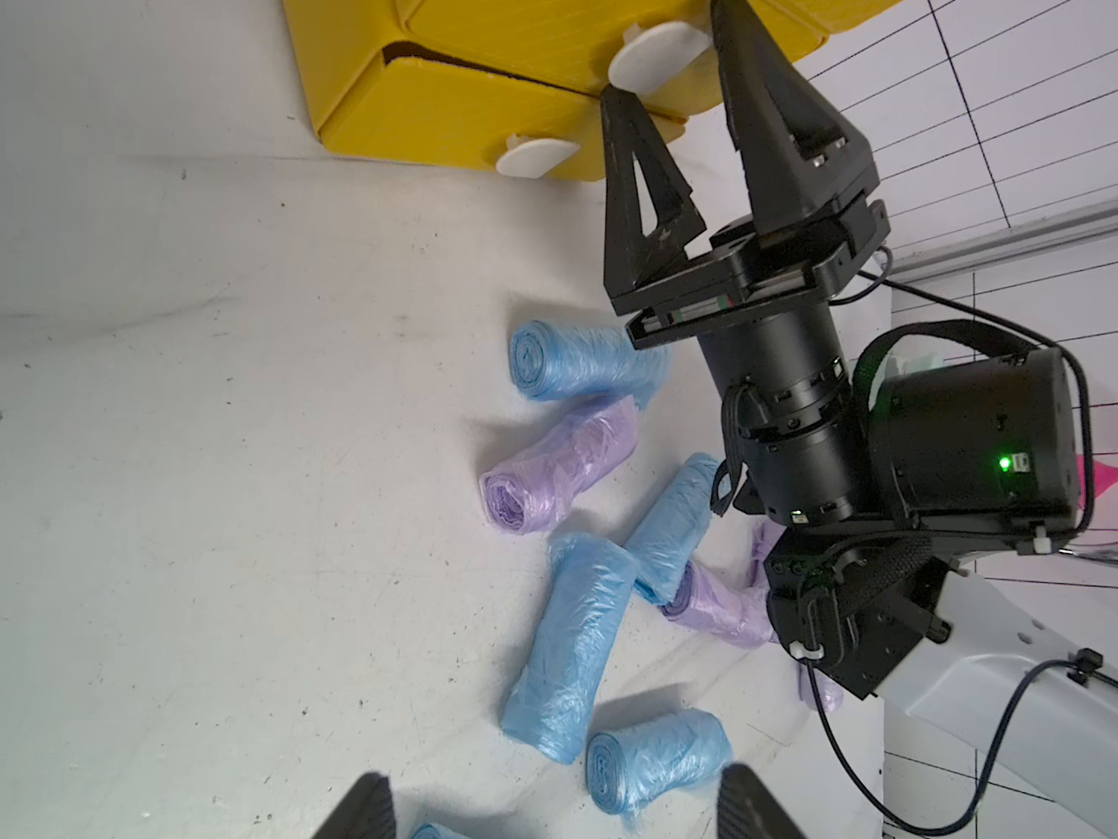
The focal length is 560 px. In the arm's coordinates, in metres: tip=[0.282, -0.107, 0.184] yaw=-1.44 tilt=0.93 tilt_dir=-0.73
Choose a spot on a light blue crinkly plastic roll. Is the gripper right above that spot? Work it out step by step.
Light blue crinkly plastic roll: at (669, 752)
Where the gripper would land: (227, 640)
Offset right in the image ≈ 0.239 m
Offset up in the image ≈ -0.093 m
Image right, in the arm's axes = (cos(yaw), sin(yaw)) = (cos(-1.44), sin(-1.44)) = (0.130, -0.991)
Image up, in the arm's axes = (-sin(yaw), cos(yaw)) = (0.991, 0.130)
Move = offset right × image right + offset up × image up = 0.239 × (0.130, -0.991) + (-0.093) × (0.991, 0.130) = (-0.061, -0.249) m
Target = tip + move = (0.282, -0.107) + (-0.061, -0.249) = (0.221, -0.356) m
Length of the move = √((-0.061)² + (-0.249)²) = 0.256 m
Lined up (within 0.02 m)? 0.256 ≥ 0.02, so no
